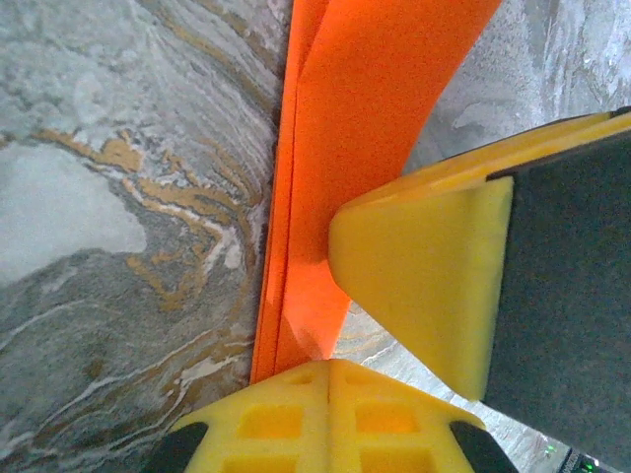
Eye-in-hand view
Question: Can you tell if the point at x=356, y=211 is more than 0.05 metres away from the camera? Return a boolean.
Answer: true

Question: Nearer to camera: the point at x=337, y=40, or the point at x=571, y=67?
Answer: the point at x=337, y=40

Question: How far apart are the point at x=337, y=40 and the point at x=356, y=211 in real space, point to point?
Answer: approx. 0.036 metres

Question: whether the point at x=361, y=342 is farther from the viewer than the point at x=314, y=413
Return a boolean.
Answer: true

